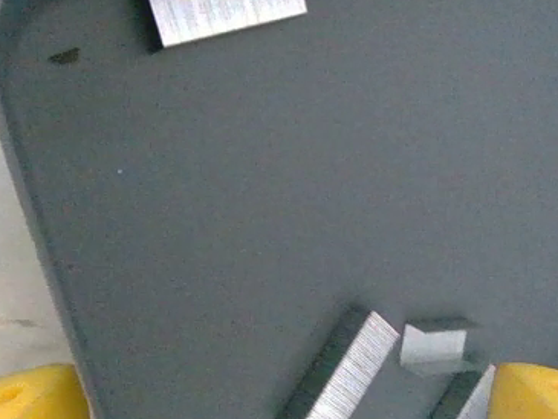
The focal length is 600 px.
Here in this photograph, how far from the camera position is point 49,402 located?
82 mm

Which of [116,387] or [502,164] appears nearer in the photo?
[116,387]

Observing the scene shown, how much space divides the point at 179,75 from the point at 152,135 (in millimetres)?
14

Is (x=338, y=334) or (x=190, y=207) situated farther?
(x=338, y=334)

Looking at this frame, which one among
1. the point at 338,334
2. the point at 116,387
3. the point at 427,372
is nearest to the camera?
the point at 116,387

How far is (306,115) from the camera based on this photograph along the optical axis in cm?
14.3

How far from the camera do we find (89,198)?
0.118 m

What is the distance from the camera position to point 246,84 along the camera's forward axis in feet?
0.438

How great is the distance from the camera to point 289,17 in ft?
0.450

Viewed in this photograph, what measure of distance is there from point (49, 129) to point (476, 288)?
132mm

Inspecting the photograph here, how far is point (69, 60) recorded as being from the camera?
0.112 meters

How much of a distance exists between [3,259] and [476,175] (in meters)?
0.131

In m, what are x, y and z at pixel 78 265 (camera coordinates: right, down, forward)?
(-0.039, 0.011, 0.118)

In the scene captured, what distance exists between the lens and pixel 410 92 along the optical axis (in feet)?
0.528

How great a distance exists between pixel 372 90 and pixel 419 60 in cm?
1.9

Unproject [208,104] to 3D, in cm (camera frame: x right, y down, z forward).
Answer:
(-1.5, -2.3, 12.9)

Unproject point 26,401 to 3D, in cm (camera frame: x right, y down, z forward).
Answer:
(-3.2, 2.4, 7.8)

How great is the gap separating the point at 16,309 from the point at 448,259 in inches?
4.61

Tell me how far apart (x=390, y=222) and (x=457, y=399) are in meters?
0.061

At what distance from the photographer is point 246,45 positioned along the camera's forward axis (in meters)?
0.132

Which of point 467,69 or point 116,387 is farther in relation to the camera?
point 467,69

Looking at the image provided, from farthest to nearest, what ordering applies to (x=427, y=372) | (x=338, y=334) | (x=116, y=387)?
(x=427, y=372) > (x=338, y=334) > (x=116, y=387)

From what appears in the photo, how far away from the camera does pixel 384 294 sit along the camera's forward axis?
0.538 ft
